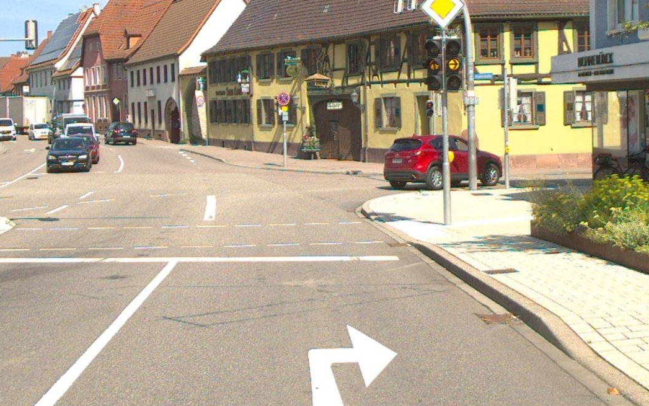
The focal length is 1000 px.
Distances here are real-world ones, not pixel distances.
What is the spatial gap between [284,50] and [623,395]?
50972 millimetres

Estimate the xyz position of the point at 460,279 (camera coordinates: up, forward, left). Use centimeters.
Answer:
(-85, 1179, -159)

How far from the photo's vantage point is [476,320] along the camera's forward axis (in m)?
8.87

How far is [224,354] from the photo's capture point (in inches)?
295

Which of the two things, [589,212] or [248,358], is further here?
[589,212]

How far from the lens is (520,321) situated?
8.78 m

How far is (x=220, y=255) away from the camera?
1472 centimetres

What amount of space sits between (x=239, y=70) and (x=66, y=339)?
54.2 meters

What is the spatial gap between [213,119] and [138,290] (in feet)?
186

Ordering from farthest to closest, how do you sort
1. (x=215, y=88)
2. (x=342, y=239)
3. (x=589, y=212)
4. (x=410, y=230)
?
(x=215, y=88) > (x=410, y=230) > (x=342, y=239) > (x=589, y=212)

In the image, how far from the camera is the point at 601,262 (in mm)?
11392

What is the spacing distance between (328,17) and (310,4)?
2361 mm

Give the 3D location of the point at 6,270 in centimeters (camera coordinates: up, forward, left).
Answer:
(-83, 1296, 412)

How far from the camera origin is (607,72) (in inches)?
1040

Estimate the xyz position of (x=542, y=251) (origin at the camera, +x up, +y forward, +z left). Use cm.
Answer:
(-59, 1282, -277)

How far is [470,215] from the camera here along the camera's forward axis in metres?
20.4

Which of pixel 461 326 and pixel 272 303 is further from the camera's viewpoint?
pixel 272 303

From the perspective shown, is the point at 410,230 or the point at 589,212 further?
the point at 410,230

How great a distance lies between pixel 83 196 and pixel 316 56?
82.9ft

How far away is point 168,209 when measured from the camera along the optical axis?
25.0m

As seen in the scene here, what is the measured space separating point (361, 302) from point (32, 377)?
4.08 m

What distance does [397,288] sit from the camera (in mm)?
10947

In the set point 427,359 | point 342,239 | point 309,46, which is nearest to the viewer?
point 427,359
